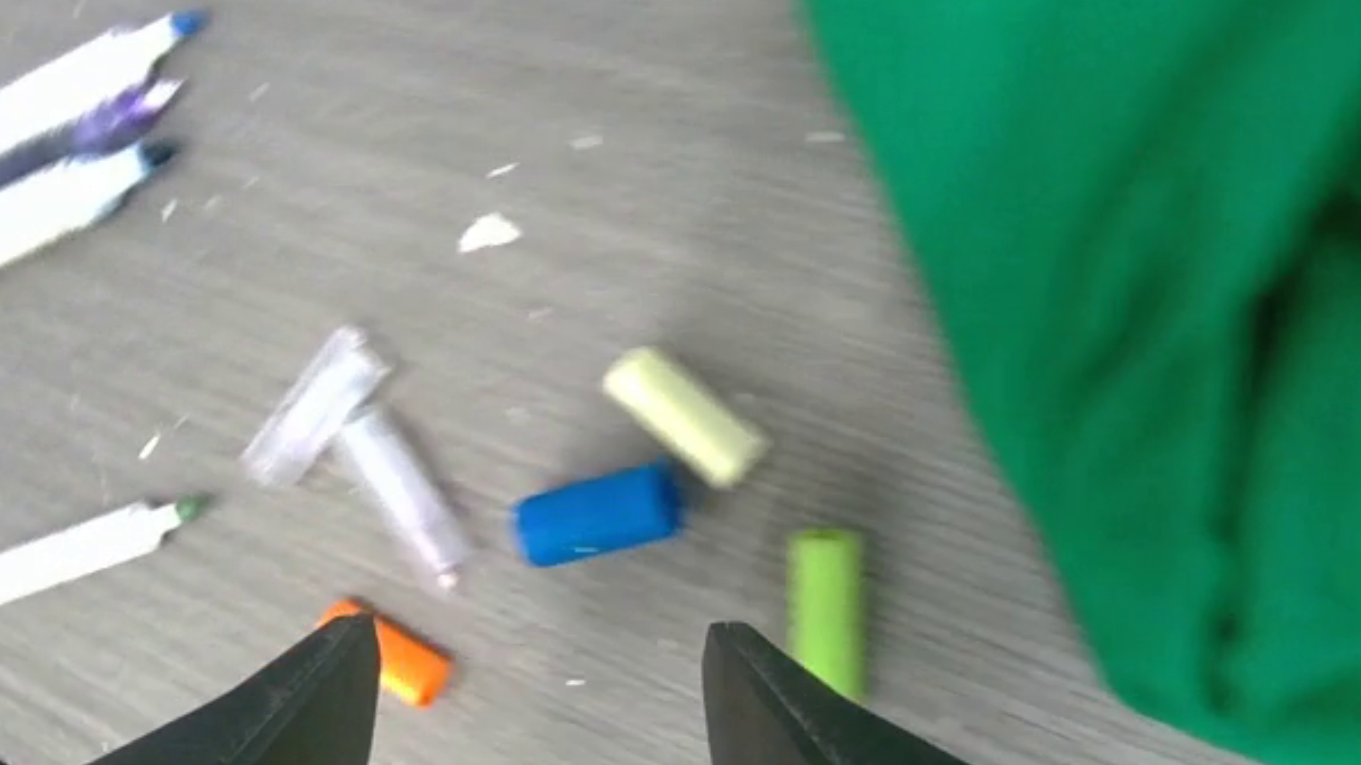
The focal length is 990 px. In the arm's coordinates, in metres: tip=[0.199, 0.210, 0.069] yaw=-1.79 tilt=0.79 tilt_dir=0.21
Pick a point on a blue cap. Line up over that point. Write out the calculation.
Blue cap: pixel (603, 514)
Going straight down, the gripper lands at: (650, 566)
Error right in the image: about -0.006 m
Error up in the image: about 0.012 m
Image right, in the arm's axes = (cos(yaw), sin(yaw)) = (cos(-1.79), sin(-1.79)) = (-0.217, -0.976)
Image up, in the arm's axes = (-sin(yaw), cos(yaw)) = (0.976, -0.217)
Move = error right * image right + error up * image up = -0.006 * (-0.217, -0.976) + 0.012 * (0.976, -0.217) = (0.013, 0.003) m
Goal = tip + move = (0.199, 0.210) + (0.013, 0.003) = (0.212, 0.213) m
Length of the move = sqrt(0.013^2 + 0.003^2) = 0.013 m
Lined up before moving (within 0.02 m)? 0.013 < 0.02, so yes
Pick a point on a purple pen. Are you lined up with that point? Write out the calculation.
Purple pen: pixel (111, 129)
Going straight down, the gripper lands at: (650, 566)
Error right in the image: about -0.124 m
Error up in the image: about 0.093 m
Image right, in the arm's axes = (cos(yaw), sin(yaw)) = (cos(-1.79), sin(-1.79)) = (-0.217, -0.976)
Image up, in the arm's axes = (-sin(yaw), cos(yaw)) = (0.976, -0.217)
Move = error right * image right + error up * image up = -0.124 * (-0.217, -0.976) + 0.093 * (0.976, -0.217) = (0.118, 0.101) m
Goal = tip + move = (0.199, 0.210) + (0.118, 0.101) = (0.317, 0.311) m
Length of the move = sqrt(0.118^2 + 0.101^2) = 0.155 m
Lined up (within 0.02 m)? 0.155 >= 0.02, so no
